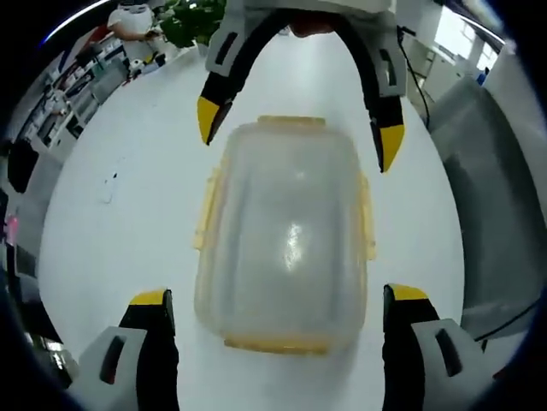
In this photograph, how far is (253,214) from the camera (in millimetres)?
192

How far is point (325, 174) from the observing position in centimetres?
20.9

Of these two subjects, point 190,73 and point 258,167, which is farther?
point 190,73

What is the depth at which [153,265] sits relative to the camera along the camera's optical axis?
0.571 feet

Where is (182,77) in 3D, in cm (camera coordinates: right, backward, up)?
(-27.1, -36.2, 36.5)

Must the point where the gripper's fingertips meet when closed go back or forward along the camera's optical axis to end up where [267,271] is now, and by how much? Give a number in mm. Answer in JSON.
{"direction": "forward", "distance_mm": 41}

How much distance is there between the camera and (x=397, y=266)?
6.36 inches

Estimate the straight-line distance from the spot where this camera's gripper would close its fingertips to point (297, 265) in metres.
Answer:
0.048

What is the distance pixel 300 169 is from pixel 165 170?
19.3 centimetres

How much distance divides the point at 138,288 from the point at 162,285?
0.155ft

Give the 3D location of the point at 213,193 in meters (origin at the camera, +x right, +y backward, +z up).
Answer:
(-0.077, -0.206, 0.016)

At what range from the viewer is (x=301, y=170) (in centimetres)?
21.2

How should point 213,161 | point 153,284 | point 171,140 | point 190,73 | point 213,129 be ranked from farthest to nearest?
point 190,73 > point 171,140 > point 213,161 > point 153,284 > point 213,129

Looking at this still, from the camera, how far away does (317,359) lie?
0.130 m

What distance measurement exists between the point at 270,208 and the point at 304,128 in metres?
0.131

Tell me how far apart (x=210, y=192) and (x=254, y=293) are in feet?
0.411

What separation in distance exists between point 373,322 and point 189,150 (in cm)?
32.1

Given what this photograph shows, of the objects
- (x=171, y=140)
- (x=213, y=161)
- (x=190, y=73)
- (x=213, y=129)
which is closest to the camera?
(x=213, y=129)

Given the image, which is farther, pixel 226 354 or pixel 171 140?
pixel 171 140

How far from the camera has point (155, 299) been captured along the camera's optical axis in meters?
0.071

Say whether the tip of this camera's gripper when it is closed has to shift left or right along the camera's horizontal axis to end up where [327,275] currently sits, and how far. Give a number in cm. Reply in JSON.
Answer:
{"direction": "right", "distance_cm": 5.1}

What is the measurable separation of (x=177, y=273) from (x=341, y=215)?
193 mm

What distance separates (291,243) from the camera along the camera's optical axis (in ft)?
0.582

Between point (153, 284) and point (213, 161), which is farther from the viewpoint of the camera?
point (213, 161)

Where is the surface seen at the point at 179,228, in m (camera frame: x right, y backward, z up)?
(-0.117, -0.191, -0.025)

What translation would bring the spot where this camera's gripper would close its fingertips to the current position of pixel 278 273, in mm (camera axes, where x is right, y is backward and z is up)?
(3, -38, -12)

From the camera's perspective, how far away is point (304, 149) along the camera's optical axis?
8.87 inches
